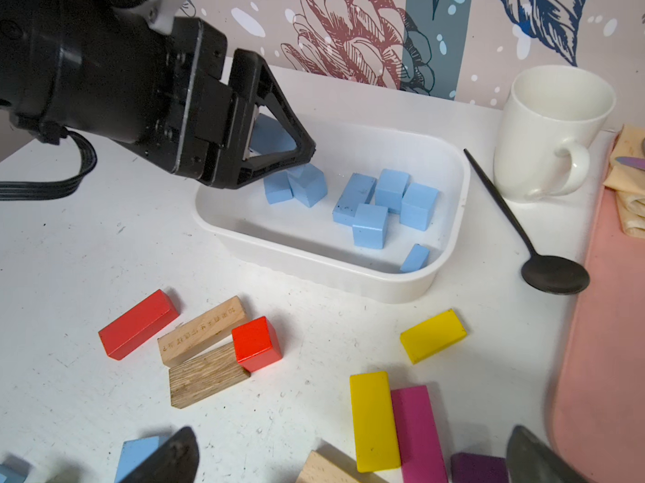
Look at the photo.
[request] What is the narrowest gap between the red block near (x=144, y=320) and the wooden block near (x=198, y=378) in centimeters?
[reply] 5.0
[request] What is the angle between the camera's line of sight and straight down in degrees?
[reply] 39
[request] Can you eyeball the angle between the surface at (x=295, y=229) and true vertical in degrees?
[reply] 89
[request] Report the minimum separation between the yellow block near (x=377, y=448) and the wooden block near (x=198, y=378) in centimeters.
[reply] 8.5
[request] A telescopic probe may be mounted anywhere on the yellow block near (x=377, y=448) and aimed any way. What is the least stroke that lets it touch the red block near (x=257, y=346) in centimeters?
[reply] 6.4
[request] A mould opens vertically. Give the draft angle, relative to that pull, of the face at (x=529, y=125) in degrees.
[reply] 5
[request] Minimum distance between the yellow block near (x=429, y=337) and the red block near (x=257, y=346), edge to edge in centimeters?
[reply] 9.9
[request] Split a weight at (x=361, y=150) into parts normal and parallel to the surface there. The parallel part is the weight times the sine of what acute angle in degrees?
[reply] 84
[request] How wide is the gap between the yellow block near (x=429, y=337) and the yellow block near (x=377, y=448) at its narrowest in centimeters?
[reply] 2.9
